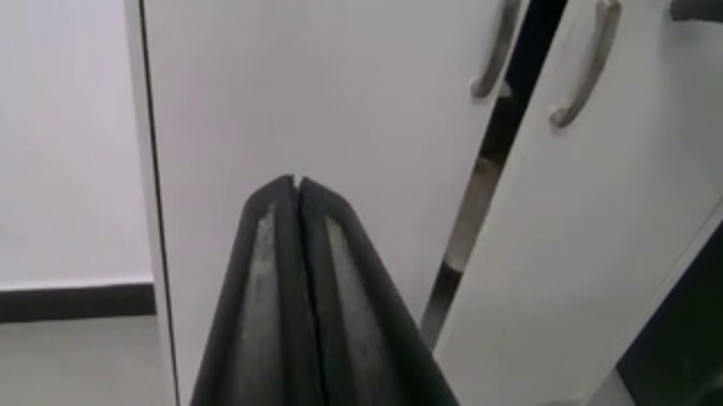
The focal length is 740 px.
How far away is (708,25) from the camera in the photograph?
52.6 cm

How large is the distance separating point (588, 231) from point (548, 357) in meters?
0.217

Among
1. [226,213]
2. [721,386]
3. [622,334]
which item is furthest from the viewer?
[721,386]

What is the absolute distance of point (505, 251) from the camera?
66.7cm

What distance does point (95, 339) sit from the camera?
3.312ft

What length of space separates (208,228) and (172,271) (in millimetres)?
56

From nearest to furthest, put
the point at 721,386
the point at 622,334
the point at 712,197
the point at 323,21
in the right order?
the point at 323,21 → the point at 712,197 → the point at 622,334 → the point at 721,386

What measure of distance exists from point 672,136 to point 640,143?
0.078ft

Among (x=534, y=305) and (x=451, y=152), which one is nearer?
(x=451, y=152)

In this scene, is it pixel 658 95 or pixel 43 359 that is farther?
pixel 43 359

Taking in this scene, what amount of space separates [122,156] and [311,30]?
0.451 m

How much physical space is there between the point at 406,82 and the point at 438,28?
4.2 cm

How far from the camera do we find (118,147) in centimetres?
82.8

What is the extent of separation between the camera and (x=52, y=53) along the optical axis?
0.723m

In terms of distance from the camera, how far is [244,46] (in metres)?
0.449

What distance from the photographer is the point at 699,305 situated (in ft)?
3.086

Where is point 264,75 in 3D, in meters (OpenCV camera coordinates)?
(-0.062, -0.080, 0.468)

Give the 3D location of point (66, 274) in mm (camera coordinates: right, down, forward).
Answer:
(-403, 96, 963)

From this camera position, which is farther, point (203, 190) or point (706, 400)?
point (706, 400)

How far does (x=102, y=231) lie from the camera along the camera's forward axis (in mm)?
921

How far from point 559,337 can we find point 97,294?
23.74 inches

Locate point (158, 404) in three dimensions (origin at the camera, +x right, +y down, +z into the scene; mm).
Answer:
(-272, 272, 960)

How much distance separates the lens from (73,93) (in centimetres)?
76.1
